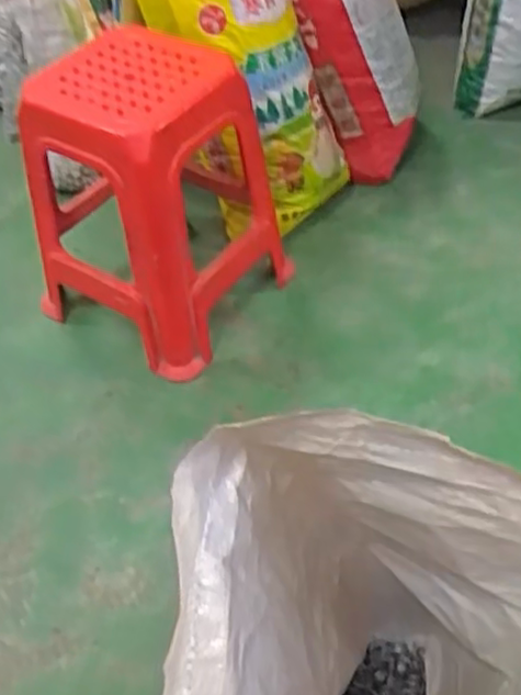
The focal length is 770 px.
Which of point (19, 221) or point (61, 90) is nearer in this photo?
point (61, 90)

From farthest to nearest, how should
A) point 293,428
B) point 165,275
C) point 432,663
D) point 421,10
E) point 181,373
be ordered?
point 421,10
point 181,373
point 165,275
point 432,663
point 293,428

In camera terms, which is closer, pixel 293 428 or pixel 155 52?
pixel 293 428

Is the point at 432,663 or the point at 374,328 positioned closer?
the point at 432,663

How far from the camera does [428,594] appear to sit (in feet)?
2.533

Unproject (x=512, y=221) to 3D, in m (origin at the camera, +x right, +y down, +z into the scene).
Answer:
(0.590, -0.293, 1.821)

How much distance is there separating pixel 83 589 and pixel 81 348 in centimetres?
57.4

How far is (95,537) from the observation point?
1.278 metres

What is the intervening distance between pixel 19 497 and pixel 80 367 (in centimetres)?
34.8

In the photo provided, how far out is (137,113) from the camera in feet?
4.239

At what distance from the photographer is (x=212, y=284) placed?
1.497m

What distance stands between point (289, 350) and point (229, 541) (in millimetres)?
1122

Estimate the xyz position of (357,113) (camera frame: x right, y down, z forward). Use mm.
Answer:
(232, -559, 1889)

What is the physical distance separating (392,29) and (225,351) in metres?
0.814

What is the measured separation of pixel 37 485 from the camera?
1357mm

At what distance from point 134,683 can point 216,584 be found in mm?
727

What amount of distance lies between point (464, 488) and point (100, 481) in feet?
3.071

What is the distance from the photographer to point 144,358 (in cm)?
155.2

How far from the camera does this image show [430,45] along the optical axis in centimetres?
256.2

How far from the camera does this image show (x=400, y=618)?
1059 millimetres

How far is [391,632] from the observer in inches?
42.03

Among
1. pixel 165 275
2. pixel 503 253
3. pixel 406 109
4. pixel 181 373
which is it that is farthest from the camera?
pixel 406 109

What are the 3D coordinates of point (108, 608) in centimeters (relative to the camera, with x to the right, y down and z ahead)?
(-24.2, 41.3, 119.1)
